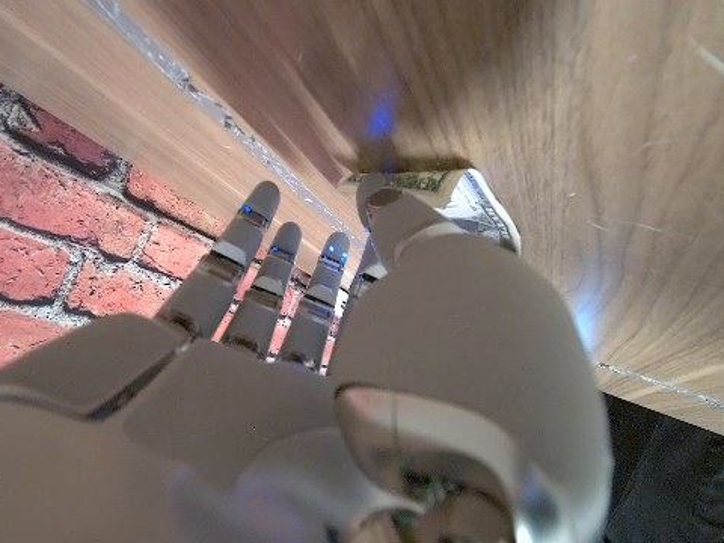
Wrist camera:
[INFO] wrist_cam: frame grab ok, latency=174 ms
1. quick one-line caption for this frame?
A grey robot hand reaching for paper money on a wood-grain surface, with a red brick pattern off to the side.
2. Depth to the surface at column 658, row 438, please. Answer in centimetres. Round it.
82 centimeters.
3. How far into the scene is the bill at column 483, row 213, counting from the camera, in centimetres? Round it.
15 centimeters.
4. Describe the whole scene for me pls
A grey robotic hand with jointed fingers reaches over a wood-grain surface, with its thumb over a piece of folded paper money. A red brick-patterned surface with grey mortar lines shows on the left. There are small blue lights or reflections on the fingers and the wood, and something dark sits in the lower right corner.
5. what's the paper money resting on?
It's on the wood-grain surface.
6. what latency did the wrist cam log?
The wrist cam logged a latency of 174 ms.
